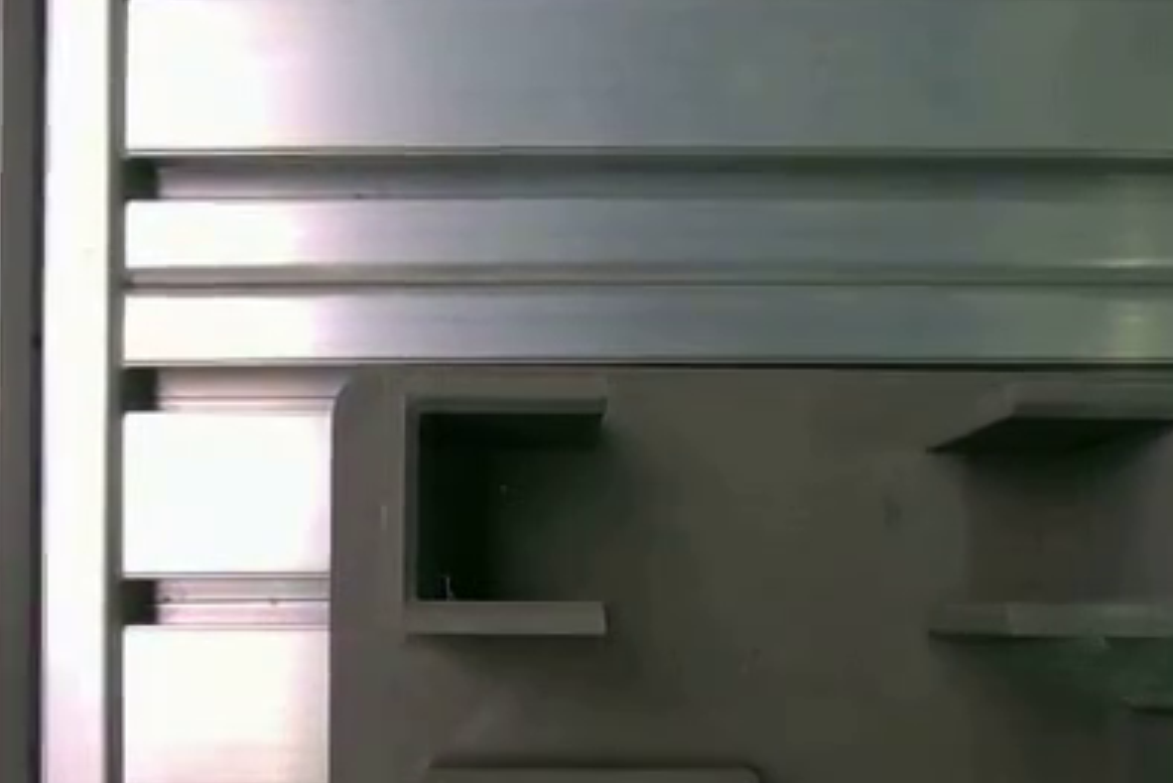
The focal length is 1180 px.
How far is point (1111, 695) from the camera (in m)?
0.214
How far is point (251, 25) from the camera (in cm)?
22.3
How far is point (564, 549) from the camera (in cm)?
21.4
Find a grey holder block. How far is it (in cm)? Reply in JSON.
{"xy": [1088, 480], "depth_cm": 20.6}
